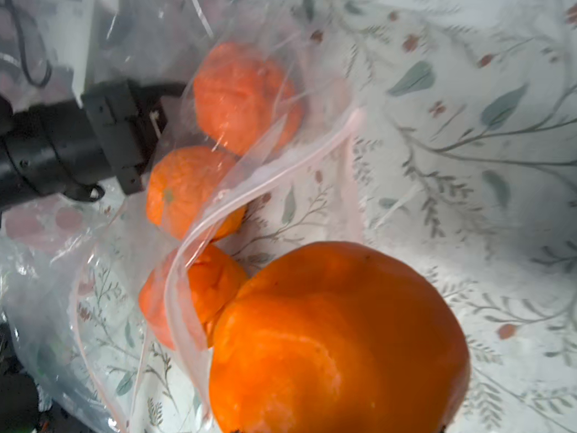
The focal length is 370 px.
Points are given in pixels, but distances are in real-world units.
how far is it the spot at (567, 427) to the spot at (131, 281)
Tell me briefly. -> Roughly 14.6 inches in a straight line.
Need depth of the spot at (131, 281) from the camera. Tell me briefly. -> Somewhere near 15.3 inches.
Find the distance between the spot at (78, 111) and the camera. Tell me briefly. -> Estimated at 10.9 inches.
